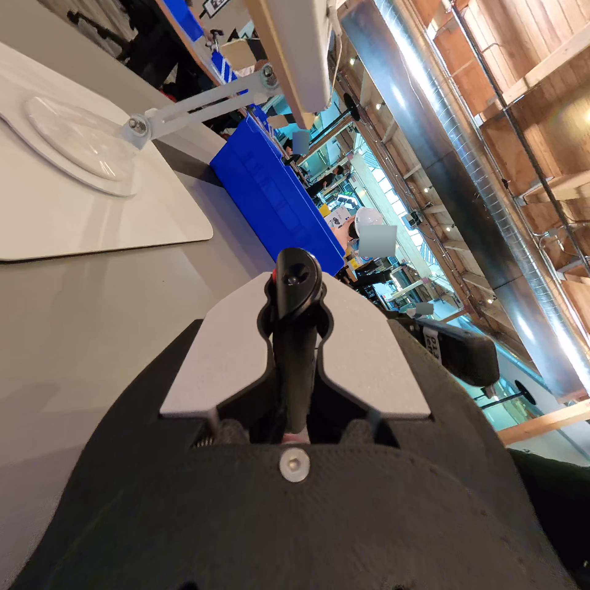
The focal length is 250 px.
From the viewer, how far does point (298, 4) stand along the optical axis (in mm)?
123

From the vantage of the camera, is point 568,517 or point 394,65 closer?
point 568,517

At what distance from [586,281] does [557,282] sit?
0.292 metres

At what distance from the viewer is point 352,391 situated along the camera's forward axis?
6.7cm

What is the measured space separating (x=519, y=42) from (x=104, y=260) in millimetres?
4524

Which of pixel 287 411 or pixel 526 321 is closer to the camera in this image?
pixel 287 411

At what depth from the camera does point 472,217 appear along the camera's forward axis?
3.886 metres

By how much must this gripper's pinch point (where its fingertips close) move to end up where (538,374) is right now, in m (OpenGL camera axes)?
(4.555, -1.500, -4.482)

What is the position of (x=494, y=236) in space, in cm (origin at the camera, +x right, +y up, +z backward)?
(312.8, 91.1, -387.3)

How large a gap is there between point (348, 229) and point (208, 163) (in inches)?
58.76

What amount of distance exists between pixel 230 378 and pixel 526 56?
4511 millimetres

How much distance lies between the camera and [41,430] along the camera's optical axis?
0.305 ft

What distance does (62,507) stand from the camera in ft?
0.154

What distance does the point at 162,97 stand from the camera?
413mm

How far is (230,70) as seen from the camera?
2.192 m

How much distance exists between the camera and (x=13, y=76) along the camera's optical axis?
16.4cm

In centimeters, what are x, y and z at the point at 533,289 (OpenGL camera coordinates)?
(347.9, 7.8, -360.9)

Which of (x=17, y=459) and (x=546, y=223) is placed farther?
(x=546, y=223)

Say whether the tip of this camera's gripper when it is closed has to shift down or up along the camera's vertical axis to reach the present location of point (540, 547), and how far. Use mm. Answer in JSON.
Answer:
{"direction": "down", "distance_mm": 53}

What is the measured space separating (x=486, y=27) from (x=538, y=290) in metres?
3.391

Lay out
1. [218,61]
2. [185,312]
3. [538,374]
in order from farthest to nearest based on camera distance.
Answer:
[538,374]
[218,61]
[185,312]

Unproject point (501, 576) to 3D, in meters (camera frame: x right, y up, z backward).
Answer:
(0.031, -0.042, -0.037)

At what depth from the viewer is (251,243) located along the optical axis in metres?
0.391

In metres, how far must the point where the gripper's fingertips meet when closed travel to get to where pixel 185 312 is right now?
0.098

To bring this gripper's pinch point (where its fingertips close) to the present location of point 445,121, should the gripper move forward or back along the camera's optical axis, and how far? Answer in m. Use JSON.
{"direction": "forward", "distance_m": 3.078}

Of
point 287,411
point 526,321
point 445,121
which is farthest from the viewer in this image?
point 526,321

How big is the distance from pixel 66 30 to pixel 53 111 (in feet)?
0.673
